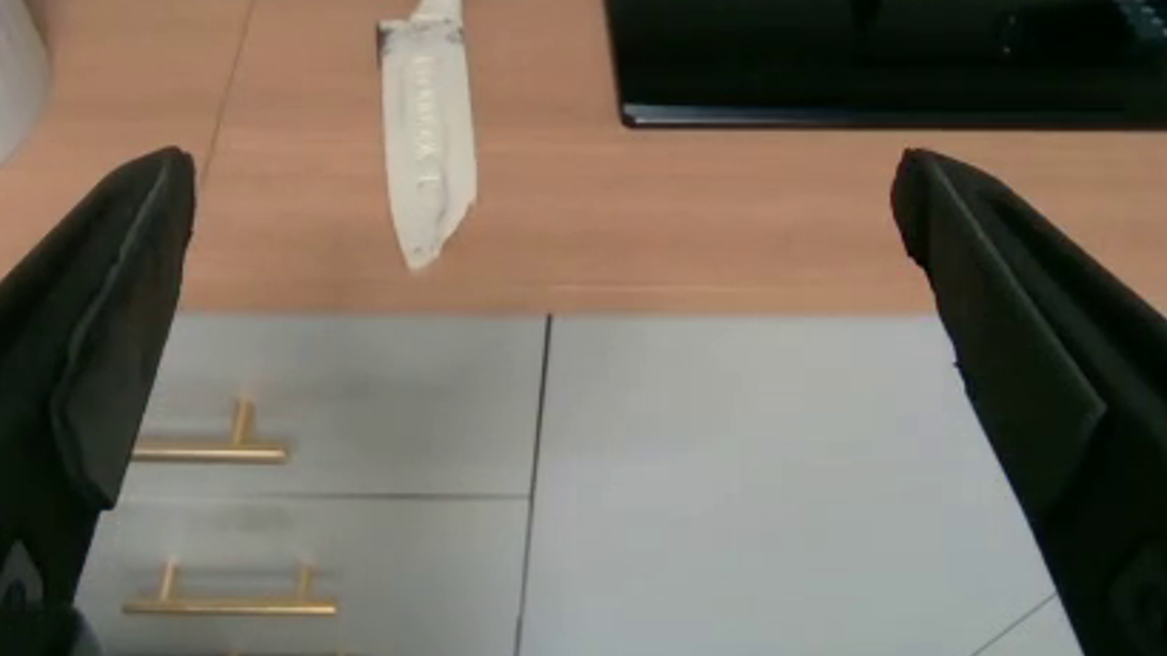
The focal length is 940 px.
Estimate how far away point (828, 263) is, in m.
0.398
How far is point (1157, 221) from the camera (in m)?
0.414
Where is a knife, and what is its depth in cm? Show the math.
Location: (432, 158)
Edge pixels: (382, 83), (465, 78)
Apparent span = √((465 - 382)² + (83 - 78)²) = 83 px
True span ≈ 4.0 cm
Distance = focal length · true span / apparent span = 940 · 4.0 / 83 = 45.3 cm
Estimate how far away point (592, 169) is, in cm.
43.2
